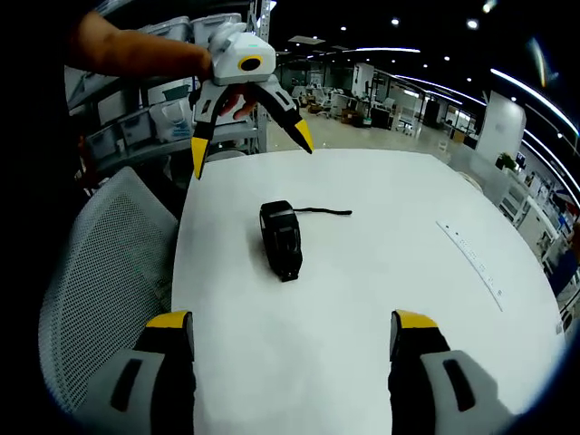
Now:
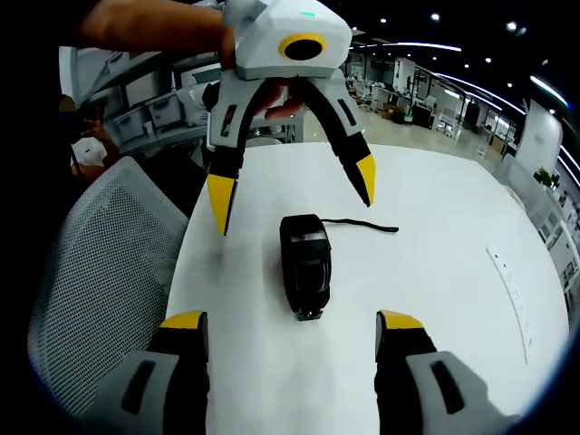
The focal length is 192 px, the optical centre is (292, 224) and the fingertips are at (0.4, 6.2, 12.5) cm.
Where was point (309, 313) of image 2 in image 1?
[289, 274]
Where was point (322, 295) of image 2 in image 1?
[296, 258]
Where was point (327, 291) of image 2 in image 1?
[300, 254]
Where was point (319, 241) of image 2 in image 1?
[290, 215]
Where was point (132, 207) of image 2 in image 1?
[132, 211]
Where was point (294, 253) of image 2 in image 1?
[273, 226]
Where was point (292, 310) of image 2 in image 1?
[275, 273]
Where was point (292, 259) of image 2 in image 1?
[271, 230]
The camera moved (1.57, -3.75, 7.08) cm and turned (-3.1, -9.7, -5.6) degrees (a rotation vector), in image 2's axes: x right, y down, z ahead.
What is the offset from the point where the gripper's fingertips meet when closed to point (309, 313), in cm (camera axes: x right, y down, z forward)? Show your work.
Same point in image 1: (289, 274)
Lens distortion: too large to triangulate
Depth by eye ≈ 18.4 cm
Right of the camera ≈ 1.7 cm
Down from the camera ≈ 9.3 cm
From the fingertips = (right, down, depth) − fingertips = (1.7, 9.3, 18.4) − (0.4, 6.2, 12.5) = (1.3, 3.1, 5.9) cm
Between the fingers? no
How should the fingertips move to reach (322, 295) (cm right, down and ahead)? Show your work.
Same point in image 1: (296, 258)
Lens distortion: too large to triangulate
Depth by eye ≈ 17.8 cm
Right of the camera ≈ 2.9 cm
Down from the camera ≈ 7.0 cm
From the fingertips = (right, down, depth) − fingertips = (2.9, 7.0, 17.8) − (0.4, 6.2, 12.5) = (2.5, 0.8, 5.3) cm
Between the fingers? no
